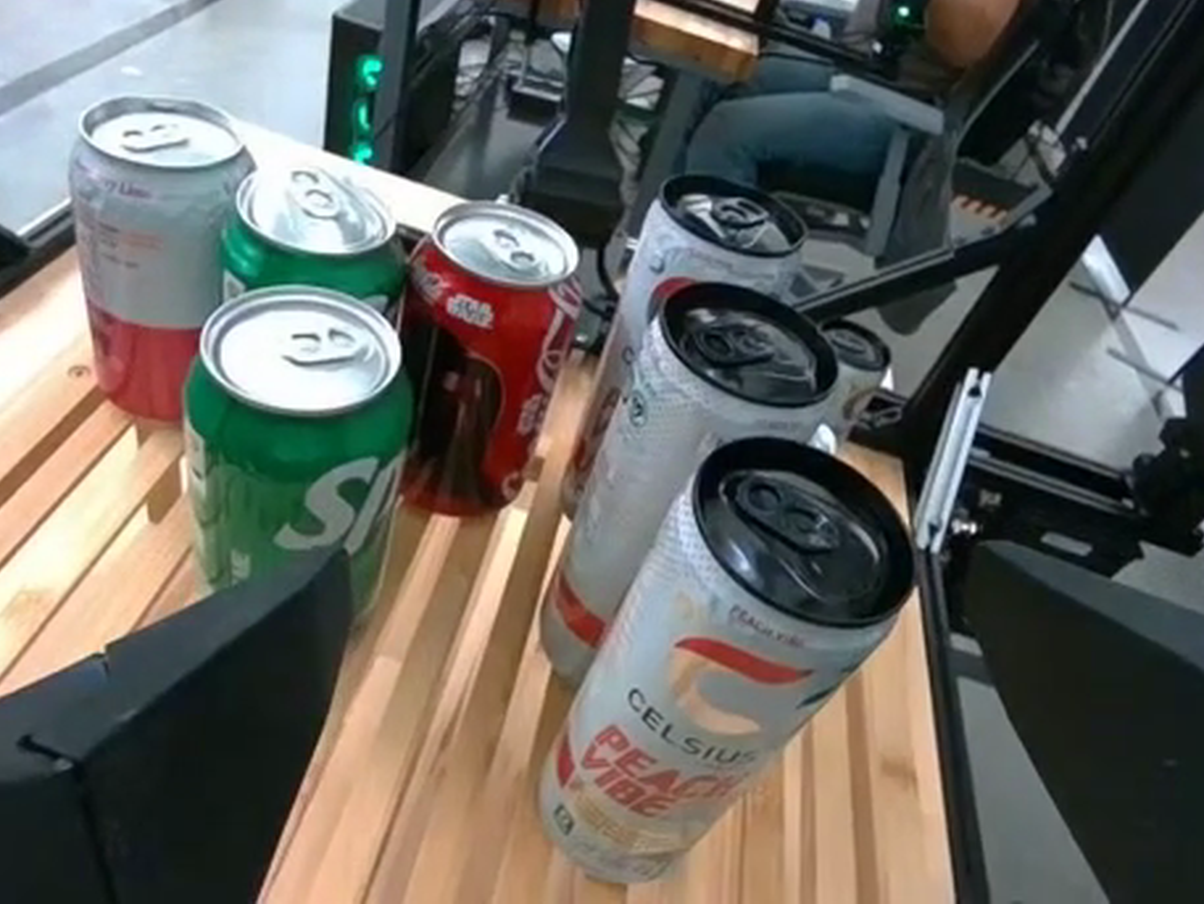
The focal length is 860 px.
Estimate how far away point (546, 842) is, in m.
0.284
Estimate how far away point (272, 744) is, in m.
0.086
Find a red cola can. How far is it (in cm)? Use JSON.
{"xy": [493, 288], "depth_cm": 29.6}
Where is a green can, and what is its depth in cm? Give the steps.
Pixel: (301, 399)
Endpoints: (184, 423), (399, 464)
Size in pixels = sqrt((399 - 184)^2 + (464 - 423)^2) = 219 px
Real size: about 5.9 cm
Distance from the camera = focal length * real size / size in pixels = 860 * 5.9 / 219 = 23.2 cm
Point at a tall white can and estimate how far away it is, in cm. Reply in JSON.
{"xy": [723, 233], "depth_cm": 29.0}
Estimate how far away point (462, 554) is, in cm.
35.8
